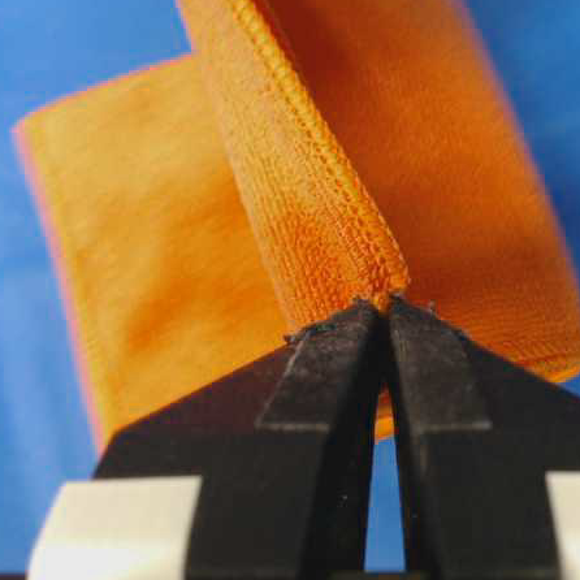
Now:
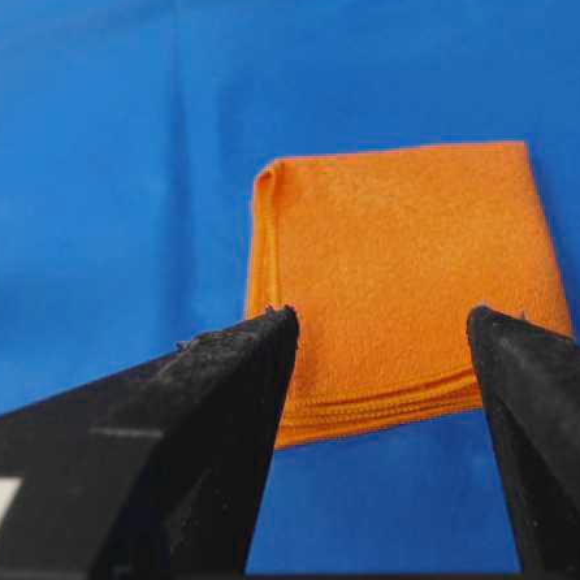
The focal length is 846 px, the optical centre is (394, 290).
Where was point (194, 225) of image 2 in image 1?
out of view
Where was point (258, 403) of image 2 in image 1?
on the gripper
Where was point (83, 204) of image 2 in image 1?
out of view
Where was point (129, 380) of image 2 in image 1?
on the gripper
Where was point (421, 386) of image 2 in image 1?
hidden
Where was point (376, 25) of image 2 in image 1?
out of view
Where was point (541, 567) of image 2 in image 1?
on the gripper
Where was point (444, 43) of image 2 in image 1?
out of view
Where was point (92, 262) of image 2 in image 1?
out of view
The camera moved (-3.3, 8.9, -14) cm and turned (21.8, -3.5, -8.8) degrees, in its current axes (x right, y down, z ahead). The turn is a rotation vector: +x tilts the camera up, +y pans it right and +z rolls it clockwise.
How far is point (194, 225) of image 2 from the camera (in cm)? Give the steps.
Match in image 1: out of view, so can't triangulate
Estimated depth ≈ 44.4 cm
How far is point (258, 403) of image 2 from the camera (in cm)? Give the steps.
Match in image 1: it moves with the camera, so can't triangulate
Estimated depth ≈ 12.8 cm
